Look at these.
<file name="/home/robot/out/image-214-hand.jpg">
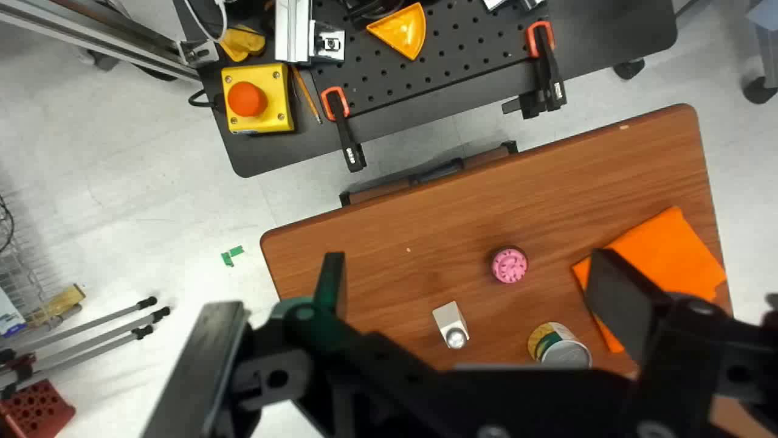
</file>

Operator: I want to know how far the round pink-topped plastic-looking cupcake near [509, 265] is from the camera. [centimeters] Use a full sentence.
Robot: From the viewpoint of this photo, the round pink-topped plastic-looking cupcake near [509, 265] is 59.3 cm away.
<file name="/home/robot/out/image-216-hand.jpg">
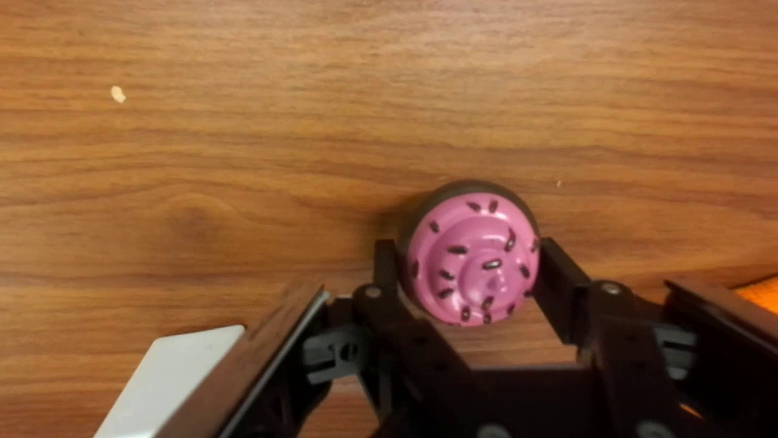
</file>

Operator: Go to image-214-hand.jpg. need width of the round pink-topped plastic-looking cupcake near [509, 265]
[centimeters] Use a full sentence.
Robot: The round pink-topped plastic-looking cupcake near [509, 265] is roughly 4.8 cm across.
